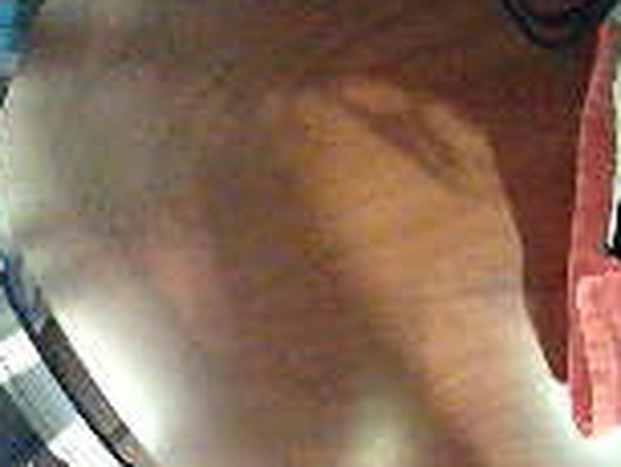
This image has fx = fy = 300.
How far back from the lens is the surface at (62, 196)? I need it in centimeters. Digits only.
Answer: 24.2
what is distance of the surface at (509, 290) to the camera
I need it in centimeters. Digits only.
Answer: 12.8
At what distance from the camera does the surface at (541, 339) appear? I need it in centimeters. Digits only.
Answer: 12.4
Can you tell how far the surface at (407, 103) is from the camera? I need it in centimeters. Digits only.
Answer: 13.1
